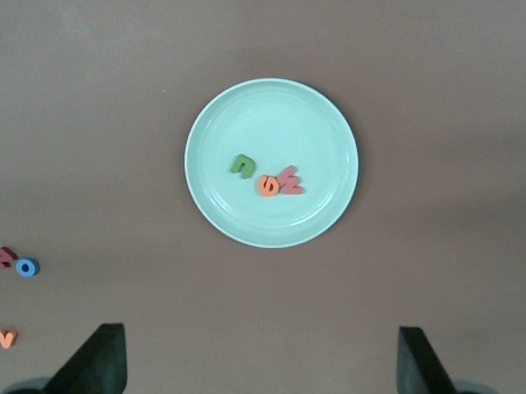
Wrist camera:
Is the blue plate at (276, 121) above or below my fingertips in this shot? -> Above
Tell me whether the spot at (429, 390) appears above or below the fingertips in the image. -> Below
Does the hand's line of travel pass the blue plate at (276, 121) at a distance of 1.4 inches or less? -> No
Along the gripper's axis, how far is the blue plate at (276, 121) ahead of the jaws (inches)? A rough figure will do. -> Approx. 15 inches
